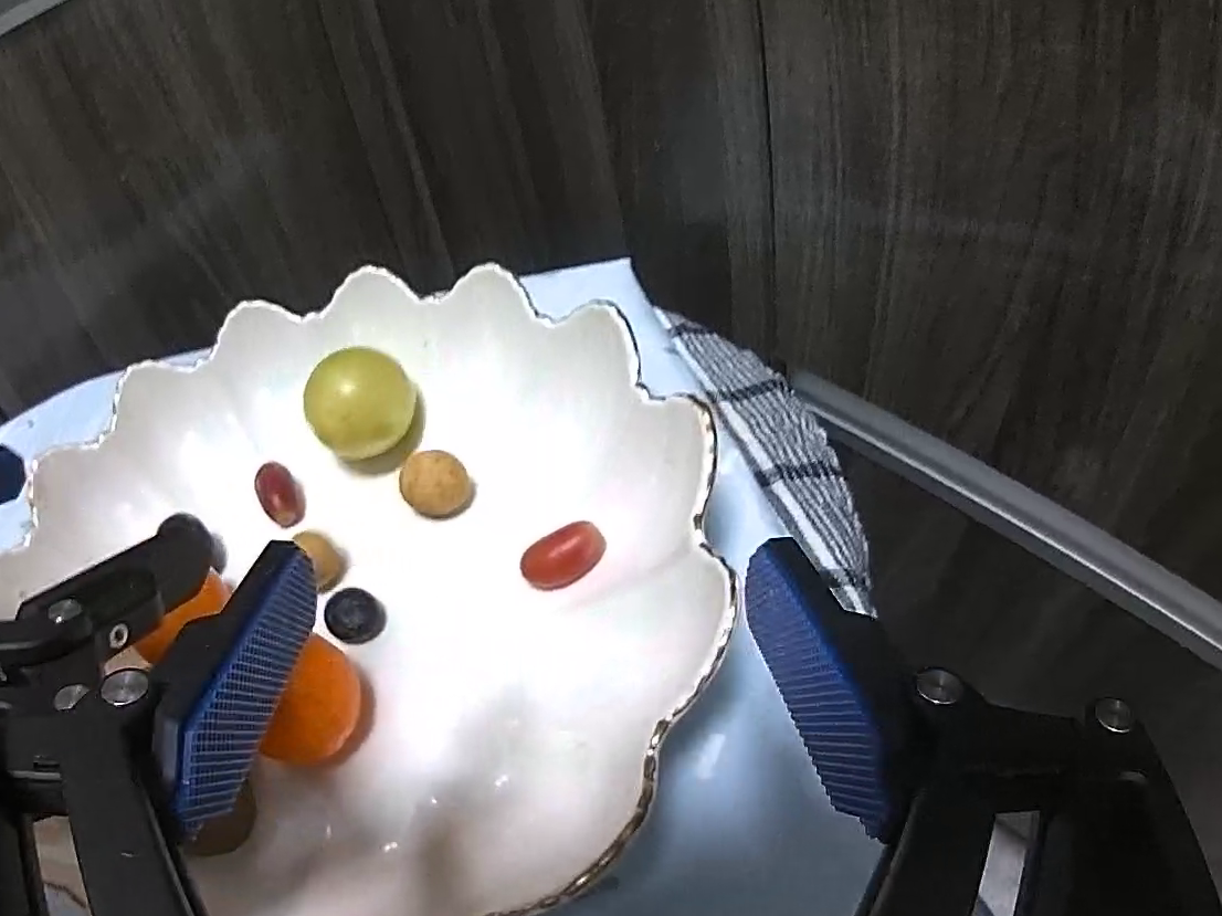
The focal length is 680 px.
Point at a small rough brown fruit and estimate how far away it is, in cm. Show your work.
Pixel: (436, 487)
Endpoints: (409, 457), (460, 508)
Size in the image = √((460 − 409)² + (508 − 457)²) = 72 px
Actual size ≈ 2.8 cm
Distance = focal length × actual size ÷ size in the image = 680 × 2.8 ÷ 72 = 26.4 cm
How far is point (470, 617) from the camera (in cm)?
23.2
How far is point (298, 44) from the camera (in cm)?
50.2
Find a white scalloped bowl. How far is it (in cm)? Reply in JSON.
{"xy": [497, 781], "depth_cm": 17.5}
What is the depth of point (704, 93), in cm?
30.9
